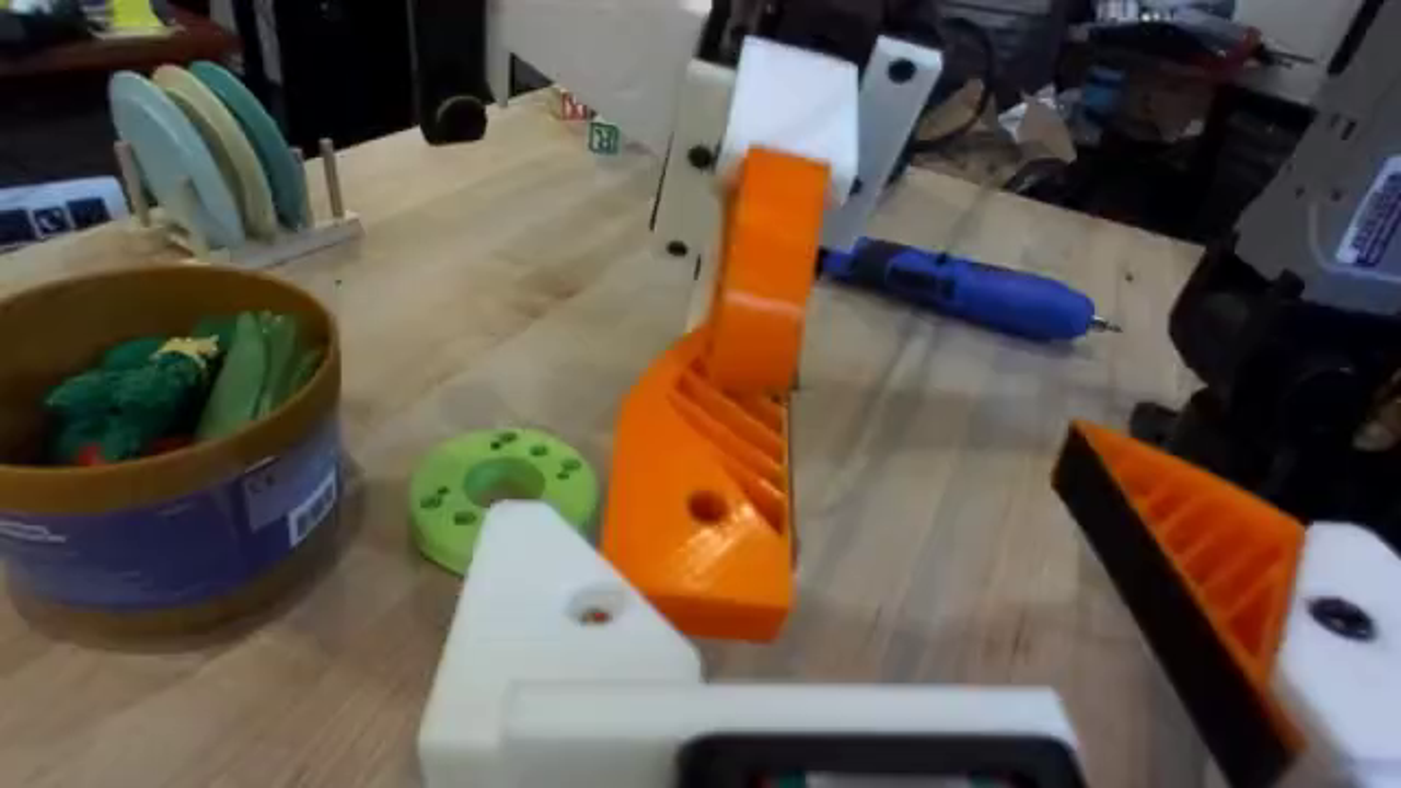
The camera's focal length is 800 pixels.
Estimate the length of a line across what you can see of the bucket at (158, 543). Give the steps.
True span ≈ 15.2 cm
Edges: (170, 268), (170, 631)
Apparent span = 631 − 268 = 363 px
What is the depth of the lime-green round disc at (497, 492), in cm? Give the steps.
True span ≈ 8.5 cm
Edges: (413, 518), (589, 466)
Apparent span = √((589 − 413)² + (518 − 466)²) = 184 px
Depth = focal length × true span ÷ apparent span = 800 × 8.5 ÷ 184 = 37.0 cm
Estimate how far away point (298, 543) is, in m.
0.32
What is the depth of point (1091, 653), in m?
0.37
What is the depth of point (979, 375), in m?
0.56
